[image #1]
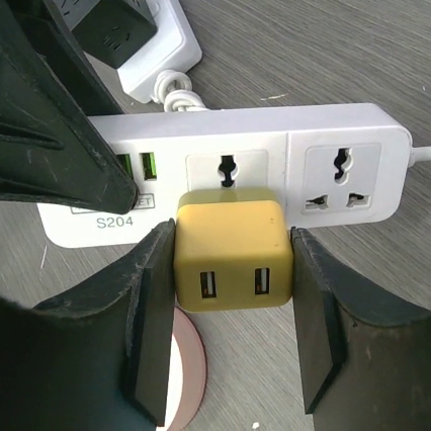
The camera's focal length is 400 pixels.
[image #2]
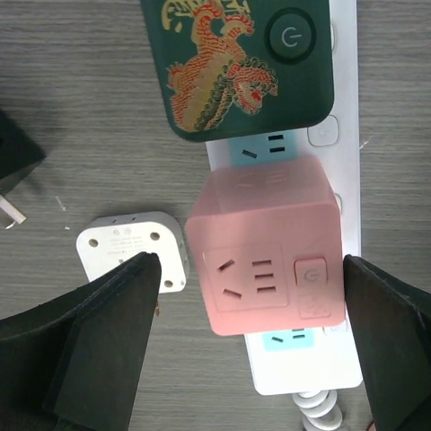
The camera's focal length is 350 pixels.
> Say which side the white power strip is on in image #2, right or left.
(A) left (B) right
B
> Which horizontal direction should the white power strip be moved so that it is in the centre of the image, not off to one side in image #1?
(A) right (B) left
B
